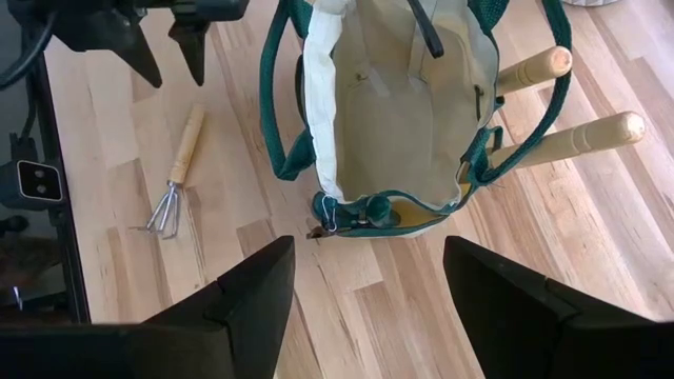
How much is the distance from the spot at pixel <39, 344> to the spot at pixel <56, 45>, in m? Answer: Around 0.569 m, point to point.
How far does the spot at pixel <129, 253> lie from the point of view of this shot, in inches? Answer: About 14.9 in.
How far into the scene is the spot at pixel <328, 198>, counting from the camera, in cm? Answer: It's roughly 22.3 cm from the lens.
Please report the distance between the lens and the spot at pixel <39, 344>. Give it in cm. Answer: About 3.4 cm from the camera.
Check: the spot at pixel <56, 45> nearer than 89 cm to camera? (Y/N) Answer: Y.
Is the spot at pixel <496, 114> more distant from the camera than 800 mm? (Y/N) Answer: N.
